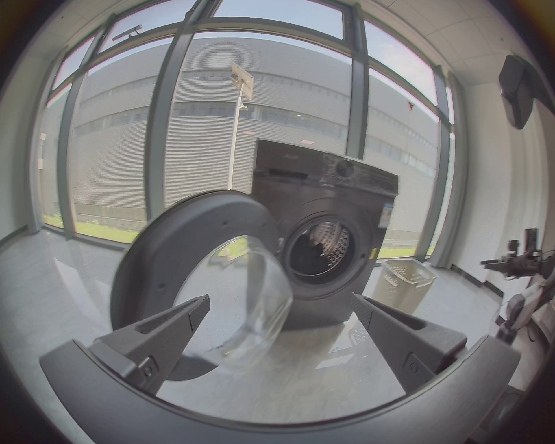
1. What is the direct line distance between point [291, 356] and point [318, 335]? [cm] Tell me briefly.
Point [291, 356] and point [318, 335] sit about 18.9 cm from each other.
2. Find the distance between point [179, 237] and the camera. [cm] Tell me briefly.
In this image, the depth of point [179, 237] is roughly 16.3 cm.
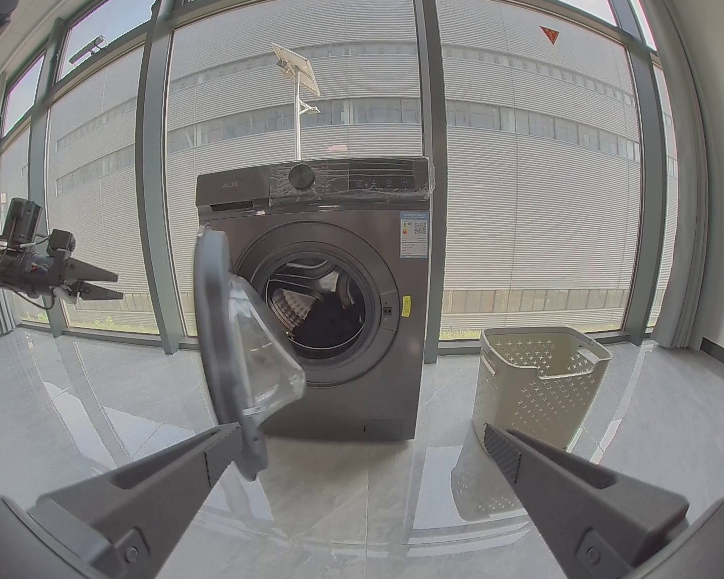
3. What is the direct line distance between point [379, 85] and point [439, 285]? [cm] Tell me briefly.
Point [379, 85] and point [439, 285] sit about 98.5 cm from each other.
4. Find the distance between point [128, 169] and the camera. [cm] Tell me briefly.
In this image, the depth of point [128, 169] is roughly 114.6 cm.
